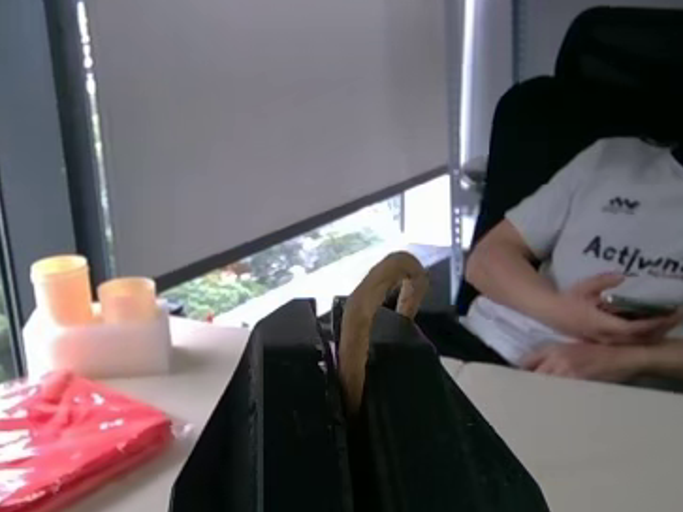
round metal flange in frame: no
Euclidean the point at (78, 264)–the point at (604, 304) (inches): 25.8
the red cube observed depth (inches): not found
